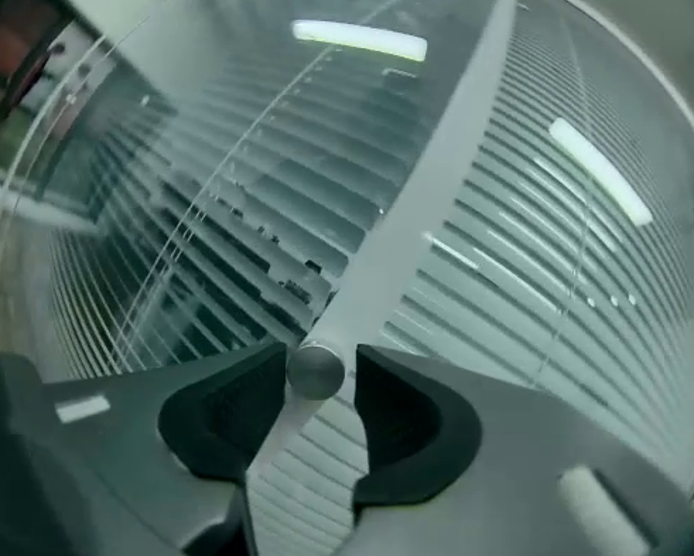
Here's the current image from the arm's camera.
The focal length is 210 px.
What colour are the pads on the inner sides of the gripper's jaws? The pads are black.
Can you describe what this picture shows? A wide-angle, close-up view shows a two-jawed gripper with a round grey knob-like piece between its jaws, in front of pale horizontal slats with bright light reflections across the view.
Looking at this photo, what's the depth of the spot at pixel (352, 166)? No need to be exact. The camera is 15 cm from the spot at pixel (352, 166).
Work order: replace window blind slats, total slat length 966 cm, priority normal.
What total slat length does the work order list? 966 cm
Determine whether the point located at (315, 374) is located at a distance greater than 20 cm from the camera. Write 1 for yes and 0 for no. 0
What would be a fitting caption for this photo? A gripper's dark jaws reach toward a set of slatted window blinds.
What's the depth of the spot at pixel (339, 251) in this frame? No need to be exact. It's roughly 15 cm from the lens.
